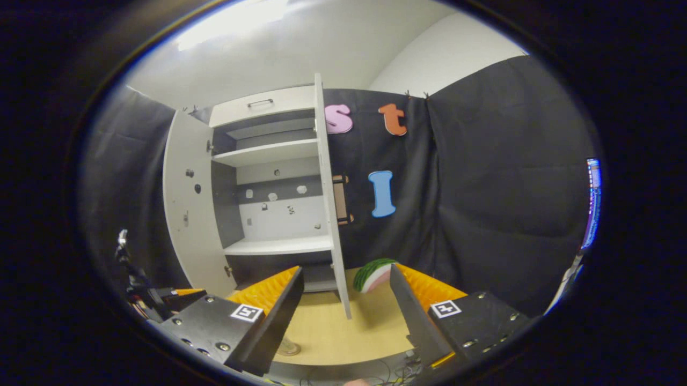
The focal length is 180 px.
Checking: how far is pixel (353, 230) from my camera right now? Around 102.3 cm.
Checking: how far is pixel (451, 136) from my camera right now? Around 93.5 cm.
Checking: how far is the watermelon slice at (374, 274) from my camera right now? Around 75.5 cm.
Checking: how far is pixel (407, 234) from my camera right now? Around 107.2 cm.
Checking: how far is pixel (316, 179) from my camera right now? Around 91.0 cm.
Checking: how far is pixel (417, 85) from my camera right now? Around 125.1 cm.
